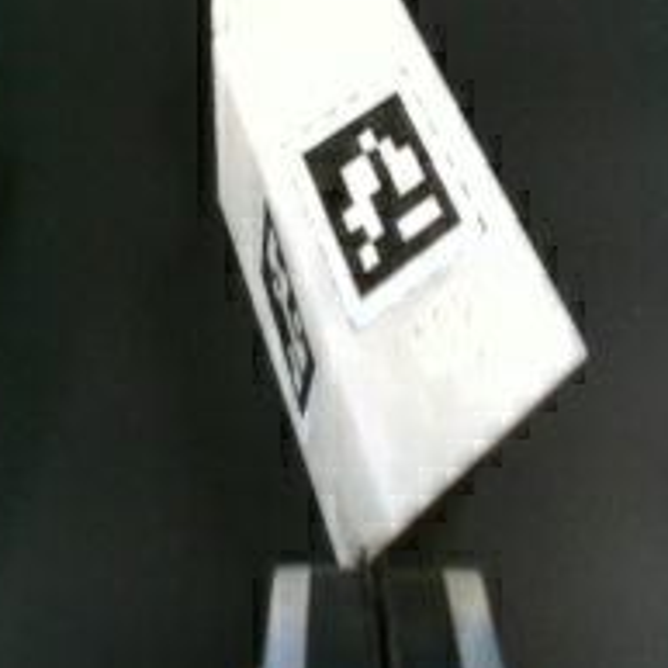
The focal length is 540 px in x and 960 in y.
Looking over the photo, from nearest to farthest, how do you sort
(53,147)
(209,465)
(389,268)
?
(389,268), (209,465), (53,147)

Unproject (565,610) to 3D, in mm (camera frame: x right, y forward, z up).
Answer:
(44, 104, -30)

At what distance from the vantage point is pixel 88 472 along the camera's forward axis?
0.359 ft

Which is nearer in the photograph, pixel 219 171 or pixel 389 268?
pixel 389 268

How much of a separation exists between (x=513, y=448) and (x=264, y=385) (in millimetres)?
53

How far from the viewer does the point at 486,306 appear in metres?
0.086

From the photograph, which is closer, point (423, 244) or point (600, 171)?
point (423, 244)

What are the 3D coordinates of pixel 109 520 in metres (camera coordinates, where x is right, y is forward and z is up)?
(-0.043, 0.107, -0.020)

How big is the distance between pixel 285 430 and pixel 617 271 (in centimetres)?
8.3

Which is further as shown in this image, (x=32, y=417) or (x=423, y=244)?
(x=32, y=417)

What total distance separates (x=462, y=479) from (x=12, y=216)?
0.108 m

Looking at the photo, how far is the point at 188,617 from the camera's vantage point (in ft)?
0.332

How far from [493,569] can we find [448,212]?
0.136 ft

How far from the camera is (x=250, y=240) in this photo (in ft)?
0.368

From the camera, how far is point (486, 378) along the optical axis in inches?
3.21

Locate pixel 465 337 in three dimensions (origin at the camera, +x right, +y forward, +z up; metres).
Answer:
(0.020, 0.084, 0.000)

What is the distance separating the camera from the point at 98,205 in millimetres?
131

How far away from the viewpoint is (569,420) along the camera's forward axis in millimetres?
118

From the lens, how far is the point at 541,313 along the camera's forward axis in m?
0.086

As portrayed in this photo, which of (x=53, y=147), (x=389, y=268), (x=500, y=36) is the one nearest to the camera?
(x=389, y=268)

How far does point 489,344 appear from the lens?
0.084 meters

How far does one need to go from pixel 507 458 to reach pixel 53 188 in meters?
0.111

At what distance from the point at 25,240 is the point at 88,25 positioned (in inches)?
1.71
